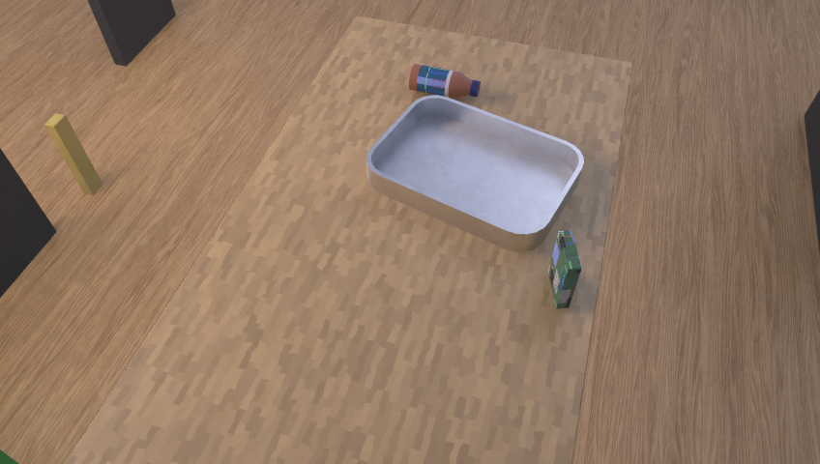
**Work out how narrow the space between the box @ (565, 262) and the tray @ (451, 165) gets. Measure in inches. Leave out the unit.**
2

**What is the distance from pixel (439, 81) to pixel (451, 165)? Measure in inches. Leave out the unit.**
7

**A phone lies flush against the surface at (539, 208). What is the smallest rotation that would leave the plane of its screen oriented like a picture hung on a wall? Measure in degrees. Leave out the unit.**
90

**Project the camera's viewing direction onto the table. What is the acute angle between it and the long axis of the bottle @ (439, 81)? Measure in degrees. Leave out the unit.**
72

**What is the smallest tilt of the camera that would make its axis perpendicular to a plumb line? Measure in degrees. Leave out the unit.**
50

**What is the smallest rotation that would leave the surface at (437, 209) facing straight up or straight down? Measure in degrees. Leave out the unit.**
90

